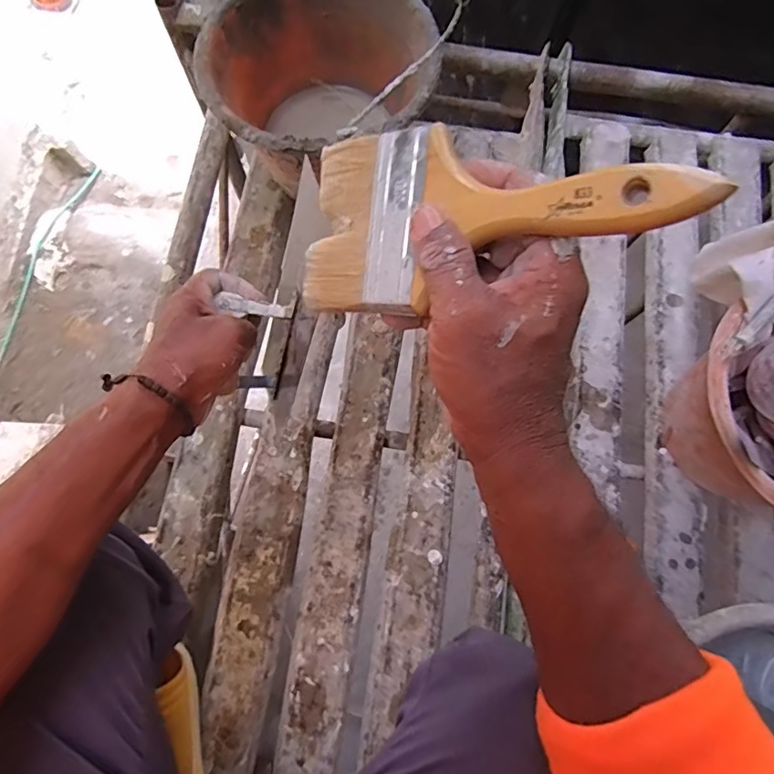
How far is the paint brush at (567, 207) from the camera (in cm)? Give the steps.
Edges: (319, 188), (737, 188)
Physical size across the line of sight ≈ 20.6 cm
Size in the image = 737 − 319 = 418 px
Focal length ≈ 510 px
Distance from the camera = focal length × physical size / size in the image = 510 × 20.6 / 418 = 25.1 cm
